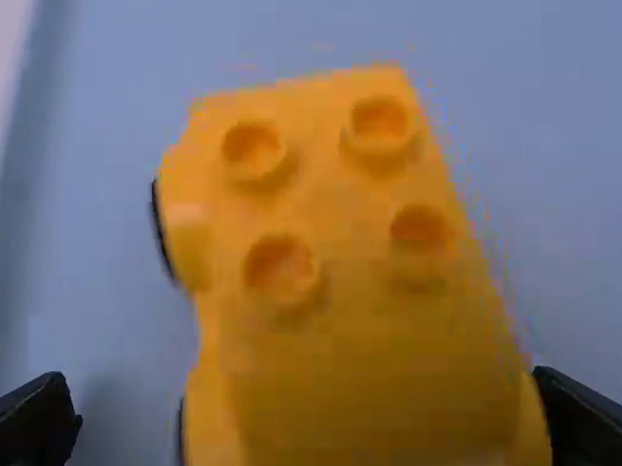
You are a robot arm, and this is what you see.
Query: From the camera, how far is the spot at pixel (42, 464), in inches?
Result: ~3 in
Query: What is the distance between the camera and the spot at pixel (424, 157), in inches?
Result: ~3 in
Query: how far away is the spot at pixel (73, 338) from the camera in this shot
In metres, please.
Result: ~0.11 m
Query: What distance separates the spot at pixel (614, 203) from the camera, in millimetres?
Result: ~128 mm
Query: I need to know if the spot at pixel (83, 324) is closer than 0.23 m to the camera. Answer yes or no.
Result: yes
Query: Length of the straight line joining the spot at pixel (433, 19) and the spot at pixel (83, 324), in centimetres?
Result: ~14 cm
